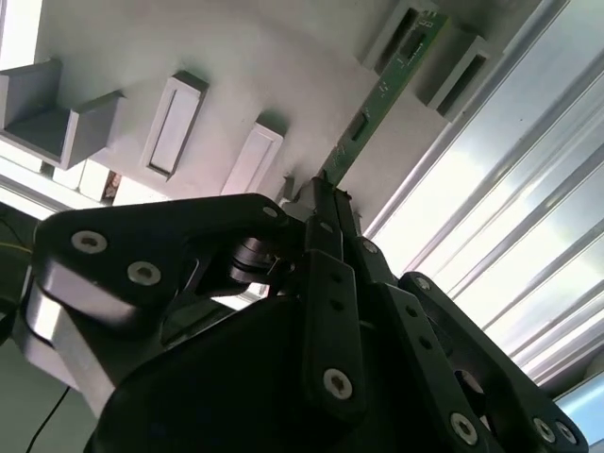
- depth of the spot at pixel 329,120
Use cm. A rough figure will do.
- About 20 centimetres.
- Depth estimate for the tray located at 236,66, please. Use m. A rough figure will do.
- It's roughly 0.19 metres from the lens.
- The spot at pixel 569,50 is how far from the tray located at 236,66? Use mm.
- approx 166 millimetres
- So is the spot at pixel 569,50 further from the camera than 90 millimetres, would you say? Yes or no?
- Yes.
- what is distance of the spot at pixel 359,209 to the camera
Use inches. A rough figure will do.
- Around 9 inches.
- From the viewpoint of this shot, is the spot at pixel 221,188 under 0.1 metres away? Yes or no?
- No.
